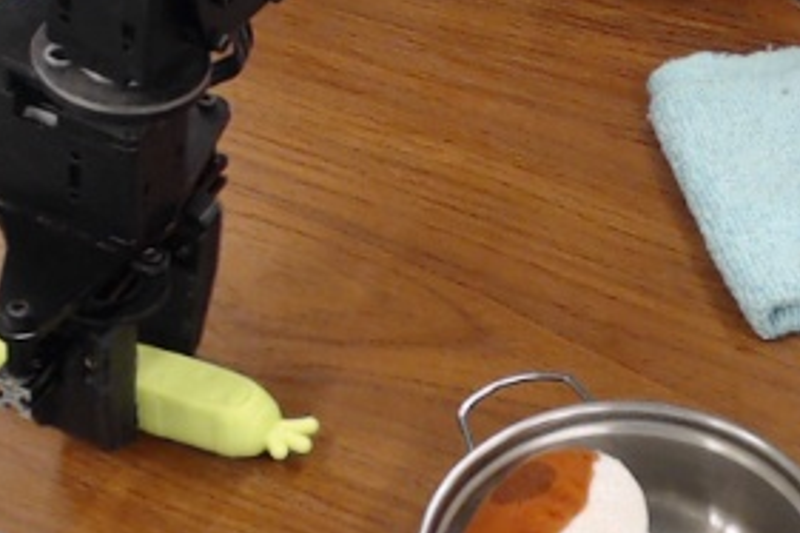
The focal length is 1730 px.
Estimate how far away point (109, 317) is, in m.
0.42
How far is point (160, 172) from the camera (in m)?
0.41
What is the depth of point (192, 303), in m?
0.47
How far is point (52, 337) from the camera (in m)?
0.41
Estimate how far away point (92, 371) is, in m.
0.42
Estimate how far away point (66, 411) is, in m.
0.45
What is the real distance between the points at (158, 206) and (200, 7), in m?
0.07
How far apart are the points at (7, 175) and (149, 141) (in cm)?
4.0
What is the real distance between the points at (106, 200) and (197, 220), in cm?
4.8
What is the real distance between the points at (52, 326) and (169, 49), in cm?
6.9
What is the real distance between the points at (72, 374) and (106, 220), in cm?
4.0
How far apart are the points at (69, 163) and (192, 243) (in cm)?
5.8
